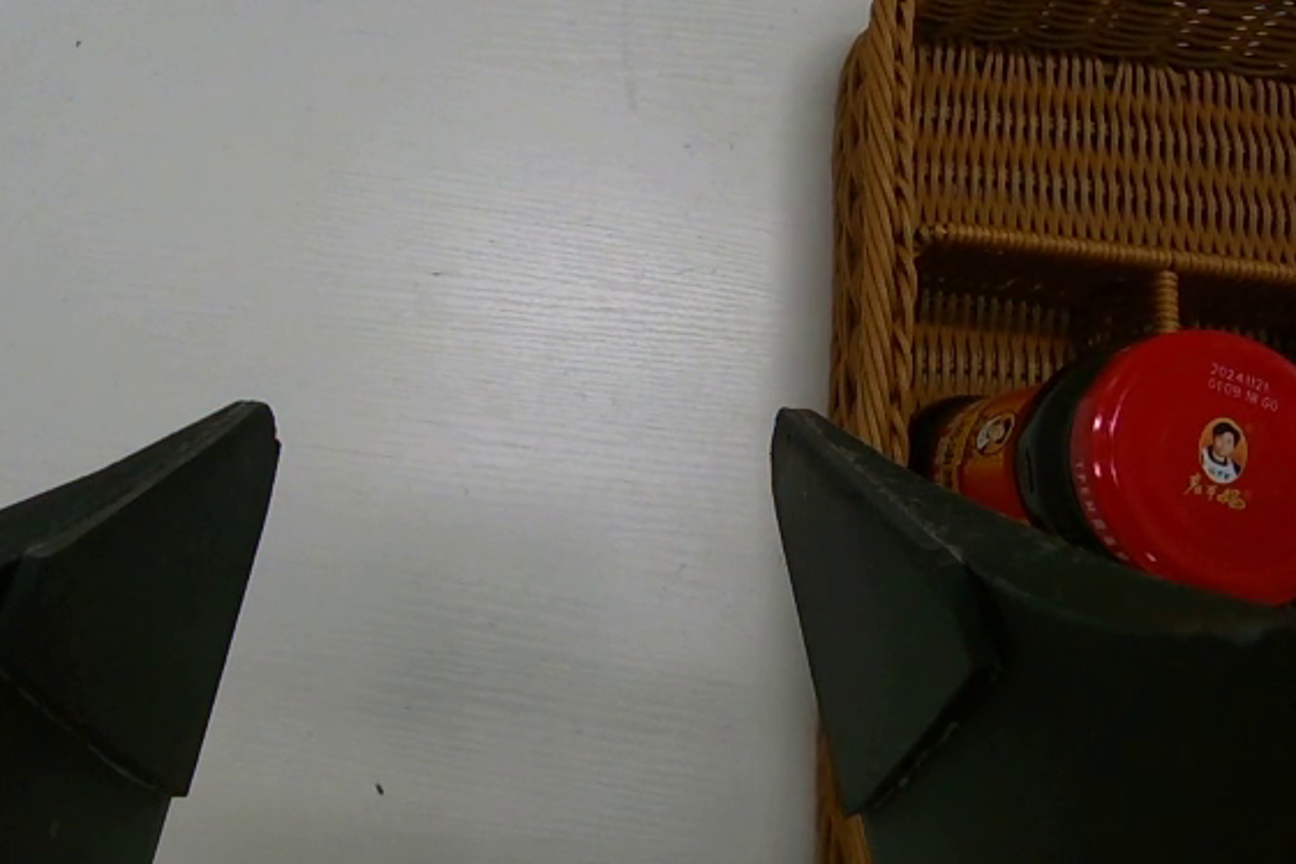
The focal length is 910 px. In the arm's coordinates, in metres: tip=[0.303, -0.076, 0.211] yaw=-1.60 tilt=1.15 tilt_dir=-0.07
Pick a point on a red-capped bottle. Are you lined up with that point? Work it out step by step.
Red-capped bottle: at (1181, 456)
Spot straight below the gripper: (496, 509)
Gap right in the picture ≈ 0.158 m
Gap up in the picture ≈ 0.004 m
Picture right, in the arm's axes = (cos(yaw), sin(yaw)) = (cos(-1.60), sin(-1.60)) = (-0.029, -1.000)
Picture up, in the arm's axes = (-sin(yaw), cos(yaw)) = (1.000, -0.029)
Move = gap right × picture right + gap up × picture up = 0.158 × (-0.029, -1.000) + 0.004 × (1.000, -0.029) = (-0.001, -0.158) m
Goal = tip + move = (0.303, -0.076) + (-0.001, -0.158) = (0.302, -0.234) m
Length of the move = √((-0.001)² + (-0.158)²) = 0.158 m
Lined up (within 0.02 m)? 0.158 ≥ 0.02, so no
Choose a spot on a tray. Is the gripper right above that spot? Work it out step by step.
Tray: at (939, 109)
Spot straight below the gripper: (496, 509)
Gap right in the picture ≈ 0.182 m
Gap up in the picture ≈ 0.164 m
Picture right, in the arm's axes = (cos(yaw), sin(yaw)) = (cos(-1.60), sin(-1.60)) = (-0.029, -1.000)
Picture up, in the arm's axes = (-sin(yaw), cos(yaw)) = (1.000, -0.029)
Move = gap right × picture right + gap up × picture up = 0.182 × (-0.029, -1.000) + 0.164 × (1.000, -0.029) = (0.159, -0.187) m
Goal = tip + move = (0.303, -0.076) + (0.159, -0.187) = (0.462, -0.263) m
Length of the move = √(0.159² + (-0.187)²) = 0.245 m
Lined up (within 0.02 m)? 0.245 ≥ 0.02, so no
